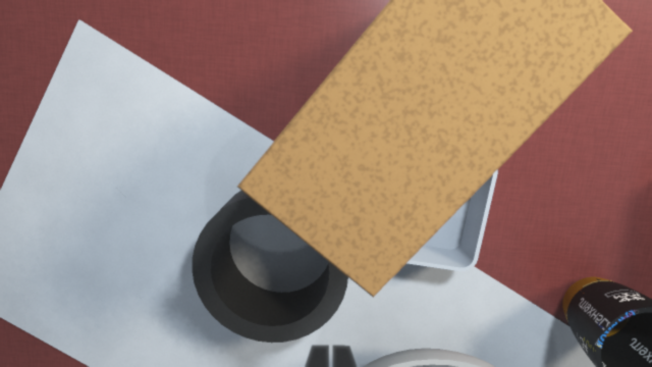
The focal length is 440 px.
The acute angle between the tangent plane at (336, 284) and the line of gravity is 90°.
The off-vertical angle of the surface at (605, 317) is 1°.
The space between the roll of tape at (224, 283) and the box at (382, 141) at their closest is 0.02 m.
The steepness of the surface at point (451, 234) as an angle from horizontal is 0°.
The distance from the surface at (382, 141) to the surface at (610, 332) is 0.29 m.
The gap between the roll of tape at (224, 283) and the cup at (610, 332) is 0.15 m.
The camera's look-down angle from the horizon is 77°.
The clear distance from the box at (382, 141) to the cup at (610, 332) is 0.16 m.
